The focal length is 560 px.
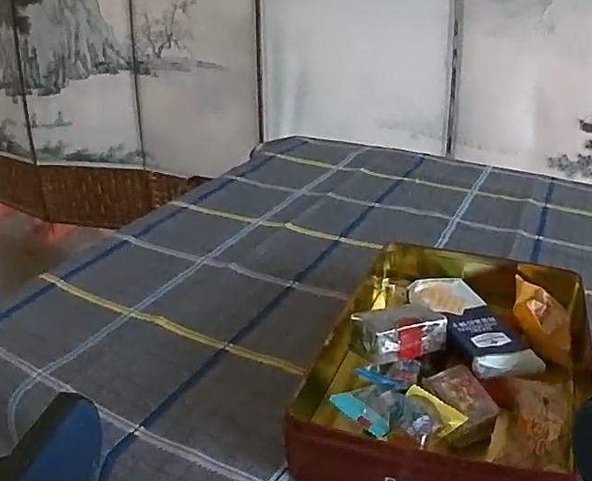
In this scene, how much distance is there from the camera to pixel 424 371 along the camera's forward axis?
0.367 m

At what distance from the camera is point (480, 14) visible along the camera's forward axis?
1152 mm

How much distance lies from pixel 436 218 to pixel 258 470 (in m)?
0.420

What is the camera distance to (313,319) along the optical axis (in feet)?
1.532

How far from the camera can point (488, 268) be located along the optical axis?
1.497 ft

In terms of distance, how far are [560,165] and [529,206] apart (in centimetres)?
61.4

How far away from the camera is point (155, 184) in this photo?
179.8 cm

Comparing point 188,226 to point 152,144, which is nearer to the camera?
point 188,226

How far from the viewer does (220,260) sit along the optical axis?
1.855ft

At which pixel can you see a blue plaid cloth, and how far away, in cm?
[249,255], 57.4 cm

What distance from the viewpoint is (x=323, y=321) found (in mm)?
467

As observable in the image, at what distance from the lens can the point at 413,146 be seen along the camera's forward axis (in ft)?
4.463

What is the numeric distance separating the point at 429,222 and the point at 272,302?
0.243 meters

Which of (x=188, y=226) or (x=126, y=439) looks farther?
(x=188, y=226)

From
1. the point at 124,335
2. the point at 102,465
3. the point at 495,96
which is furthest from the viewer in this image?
the point at 495,96

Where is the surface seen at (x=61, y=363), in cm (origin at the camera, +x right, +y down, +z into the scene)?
(-18.7, 9.6, 41.1)

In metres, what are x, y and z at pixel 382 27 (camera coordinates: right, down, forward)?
(0.202, -0.507, 1.258)

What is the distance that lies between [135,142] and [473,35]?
1105mm
